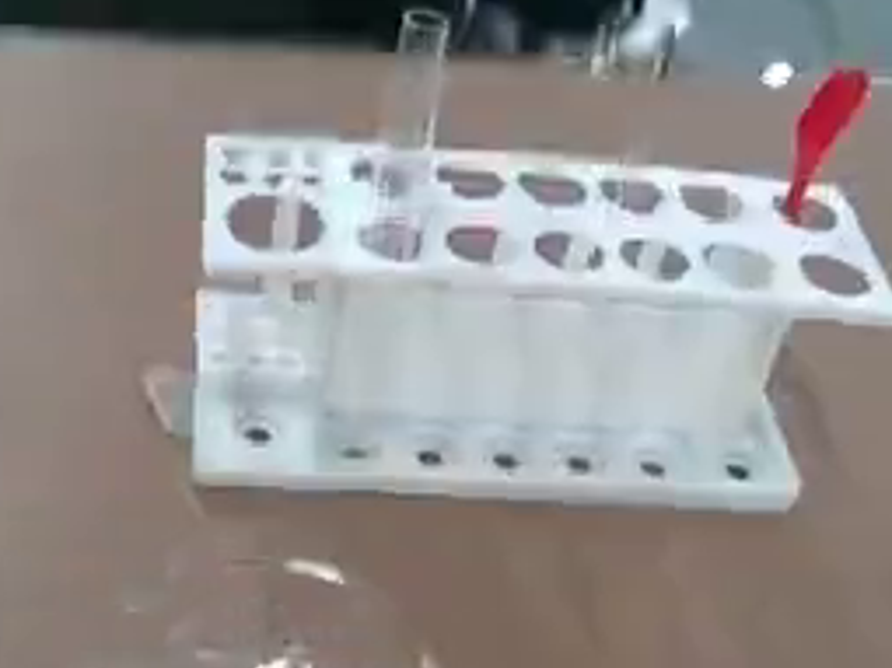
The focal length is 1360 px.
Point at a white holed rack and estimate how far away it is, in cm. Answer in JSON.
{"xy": [536, 330], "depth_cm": 46.3}
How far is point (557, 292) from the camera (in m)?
0.415
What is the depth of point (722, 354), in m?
0.462
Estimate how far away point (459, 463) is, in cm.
48.5
